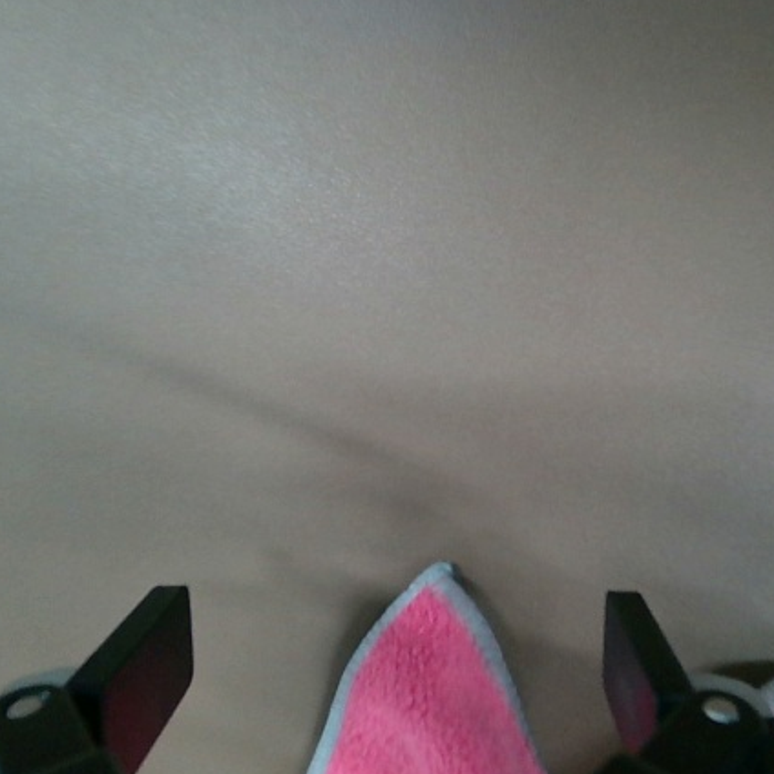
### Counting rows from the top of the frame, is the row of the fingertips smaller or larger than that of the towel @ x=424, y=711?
The row number is smaller for the fingertips.

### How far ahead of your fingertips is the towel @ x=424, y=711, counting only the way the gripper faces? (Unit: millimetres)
18 millimetres ahead.

